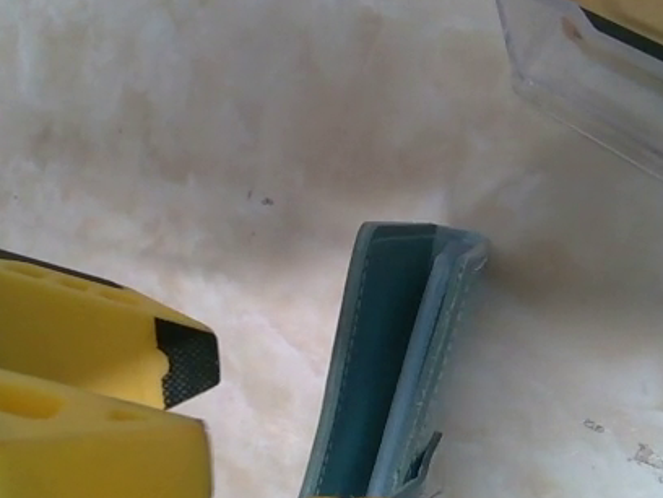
camera distance difference the spot at pixel (x=21, y=74) vs the spot at pixel (x=234, y=267) (centimeters): 10.3
the spot at pixel (x=306, y=108) depth (from camera) (centimeters): 23.5
the spot at pixel (x=228, y=383)–the spot at pixel (x=21, y=74) distance (centimeters): 22.2
the spot at pixel (x=335, y=41) z distance from camera (centimeters): 22.8
depth reading for the spot at pixel (x=548, y=332) (centimeters): 17.9
the spot at pixel (x=319, y=171) depth from viewpoint (centimeters): 23.1
